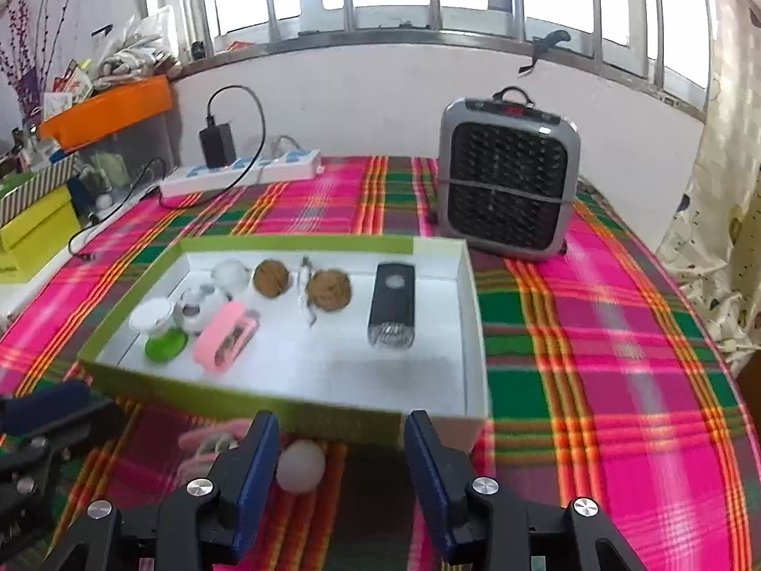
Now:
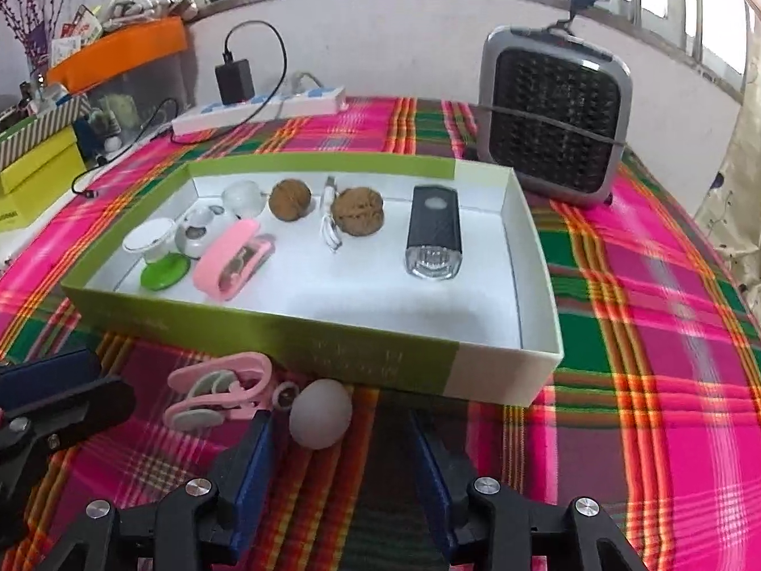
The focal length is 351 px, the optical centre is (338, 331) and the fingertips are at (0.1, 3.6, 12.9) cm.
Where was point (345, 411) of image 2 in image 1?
[320, 464]
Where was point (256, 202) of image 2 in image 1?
[241, 279]
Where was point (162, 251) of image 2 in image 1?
[163, 329]
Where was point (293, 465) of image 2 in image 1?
[280, 506]
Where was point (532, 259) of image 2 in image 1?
[474, 330]
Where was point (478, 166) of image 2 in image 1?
[434, 241]
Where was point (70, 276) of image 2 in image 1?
[76, 342]
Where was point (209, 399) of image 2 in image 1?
[213, 456]
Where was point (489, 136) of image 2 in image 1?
[447, 205]
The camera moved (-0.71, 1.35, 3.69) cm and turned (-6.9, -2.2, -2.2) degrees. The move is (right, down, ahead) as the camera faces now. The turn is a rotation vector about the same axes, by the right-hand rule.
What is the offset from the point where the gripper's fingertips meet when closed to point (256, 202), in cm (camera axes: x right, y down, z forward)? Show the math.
In image 1: (241, 279)
Lens distortion: too large to triangulate
Depth ~ 22.2 cm
Right of the camera ~ -5.6 cm
Down from the camera ~ -8.8 cm
Offset = (right, down, depth) - fingertips = (-5.6, -8.8, 22.2) - (0.1, 3.6, 12.9) = (-5.7, -12.4, 9.3) cm
Would closing now pinch that exact spot? no
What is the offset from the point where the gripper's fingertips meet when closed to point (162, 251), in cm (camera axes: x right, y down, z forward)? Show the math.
In image 1: (163, 329)
Lens distortion: too large to triangulate
Depth ~ 17.5 cm
Right of the camera ~ -9.9 cm
Down from the camera ~ -4.5 cm
Offset = (right, down, depth) - fingertips = (-9.9, -4.5, 17.5) - (0.1, 3.6, 12.9) = (-10.0, -8.1, 4.6) cm
Would closing now pinch that exact spot? no
